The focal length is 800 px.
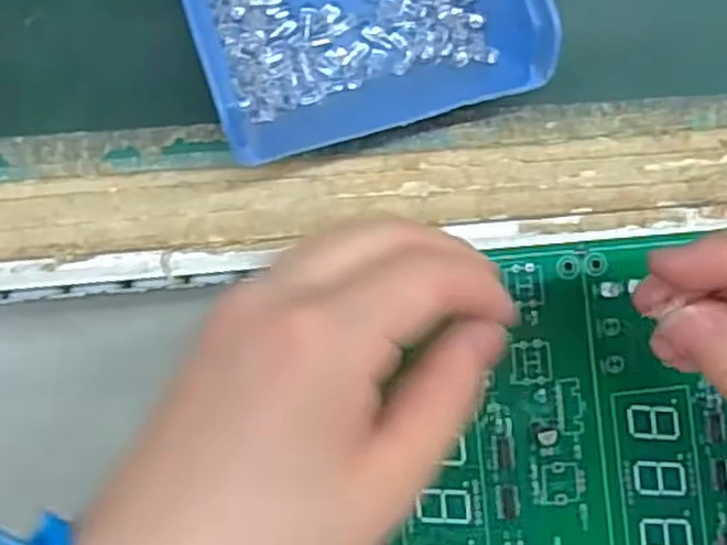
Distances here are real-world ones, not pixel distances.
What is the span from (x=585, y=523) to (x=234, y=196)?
0.164 metres

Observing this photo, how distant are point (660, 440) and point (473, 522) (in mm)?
72

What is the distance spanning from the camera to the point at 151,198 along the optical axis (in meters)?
0.257

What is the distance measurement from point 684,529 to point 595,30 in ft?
0.583

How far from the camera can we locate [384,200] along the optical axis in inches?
10.44

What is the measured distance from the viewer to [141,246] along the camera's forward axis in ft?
0.848

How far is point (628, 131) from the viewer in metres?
0.271

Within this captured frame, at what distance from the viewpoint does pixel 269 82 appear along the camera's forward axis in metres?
0.252

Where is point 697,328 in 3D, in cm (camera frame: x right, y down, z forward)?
(9.0, 1.4, 21.5)

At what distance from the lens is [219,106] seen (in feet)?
0.690

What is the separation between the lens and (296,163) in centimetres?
26.1

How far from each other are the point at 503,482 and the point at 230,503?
0.128 m

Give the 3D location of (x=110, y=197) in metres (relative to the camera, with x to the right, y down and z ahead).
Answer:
(-0.080, -0.025, 0.255)

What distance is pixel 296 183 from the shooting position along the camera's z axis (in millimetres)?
261

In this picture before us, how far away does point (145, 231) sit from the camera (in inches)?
10.16

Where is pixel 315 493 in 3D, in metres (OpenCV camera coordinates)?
(-0.011, 0.048, 0.188)

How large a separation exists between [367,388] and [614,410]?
13.1 cm
